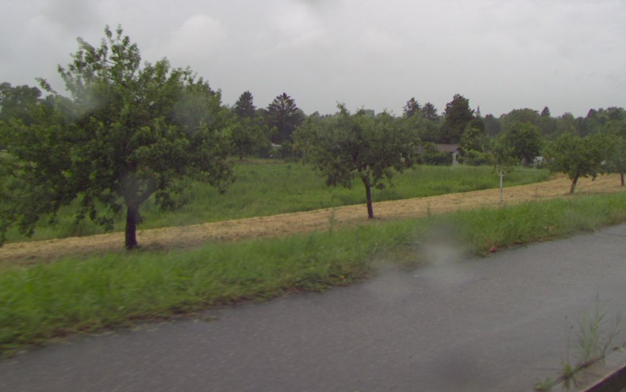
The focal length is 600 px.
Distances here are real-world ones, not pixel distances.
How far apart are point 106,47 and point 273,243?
25.1ft

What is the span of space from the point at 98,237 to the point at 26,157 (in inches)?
347

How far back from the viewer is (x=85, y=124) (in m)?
15.1

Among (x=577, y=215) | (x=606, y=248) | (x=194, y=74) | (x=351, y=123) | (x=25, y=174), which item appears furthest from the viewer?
(x=351, y=123)

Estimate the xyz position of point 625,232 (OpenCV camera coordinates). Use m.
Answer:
(4.53, 0.49, 9.14)

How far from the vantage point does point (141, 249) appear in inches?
690

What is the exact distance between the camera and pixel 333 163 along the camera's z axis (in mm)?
24231

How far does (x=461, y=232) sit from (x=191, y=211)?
2711cm

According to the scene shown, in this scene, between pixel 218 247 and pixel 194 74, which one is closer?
pixel 218 247

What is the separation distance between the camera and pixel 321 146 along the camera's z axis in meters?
24.7

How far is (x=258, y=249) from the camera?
1829cm

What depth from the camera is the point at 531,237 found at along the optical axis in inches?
325

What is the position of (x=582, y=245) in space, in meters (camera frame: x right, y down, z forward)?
(3.37, 0.58, 7.88)

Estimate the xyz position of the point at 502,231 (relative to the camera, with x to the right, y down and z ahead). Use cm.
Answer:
(233, 40, 768)

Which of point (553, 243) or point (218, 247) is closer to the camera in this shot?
point (553, 243)

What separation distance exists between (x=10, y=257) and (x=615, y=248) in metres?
15.8

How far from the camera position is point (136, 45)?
16605 millimetres

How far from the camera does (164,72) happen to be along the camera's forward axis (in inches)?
694

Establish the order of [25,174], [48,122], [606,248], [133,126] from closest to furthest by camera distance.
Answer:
1. [606,248]
2. [133,126]
3. [25,174]
4. [48,122]

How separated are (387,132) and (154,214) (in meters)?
14.7

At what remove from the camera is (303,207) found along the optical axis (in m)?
38.3

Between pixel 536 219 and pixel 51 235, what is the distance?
76.2 feet

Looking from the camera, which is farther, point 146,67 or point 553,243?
point 146,67
